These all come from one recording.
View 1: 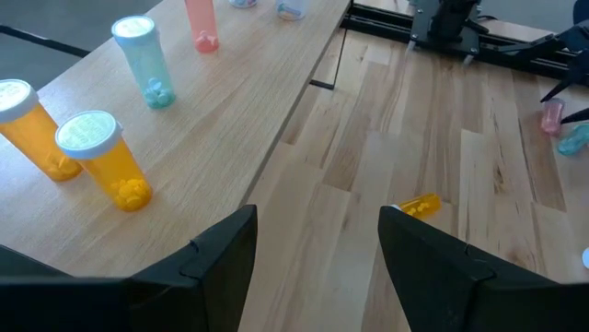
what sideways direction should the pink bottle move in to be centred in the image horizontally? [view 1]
Right
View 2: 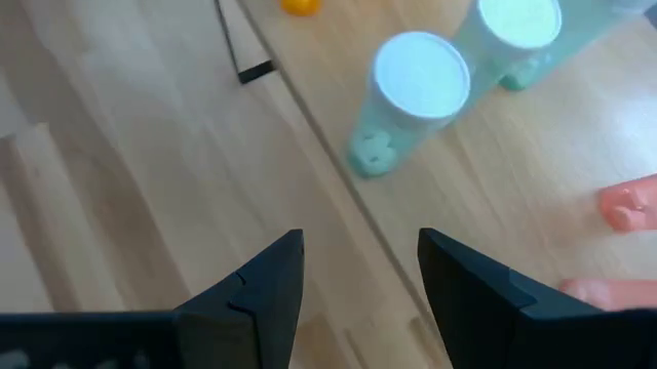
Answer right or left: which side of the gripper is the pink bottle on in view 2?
Right
